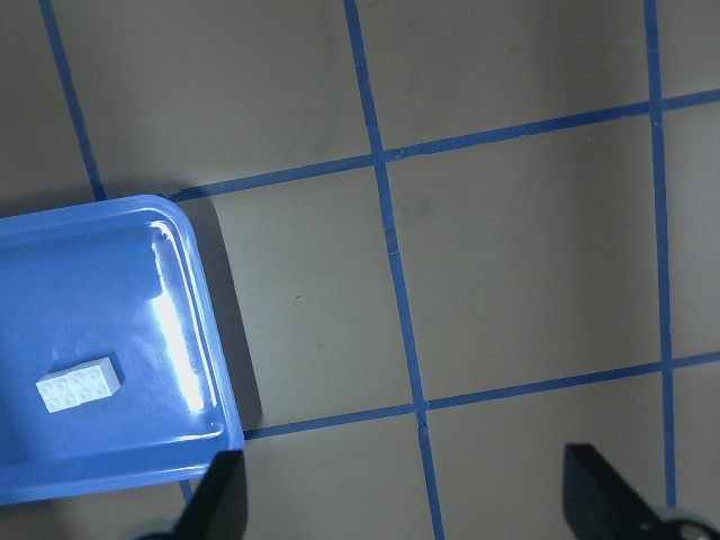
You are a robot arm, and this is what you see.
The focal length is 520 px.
left or right the blue tray at (104, 280) = left
range to the white block at (91, 381) from gripper tips (cm) = 41
axial distance tip to the blue tray at (104, 280) (cm) = 32
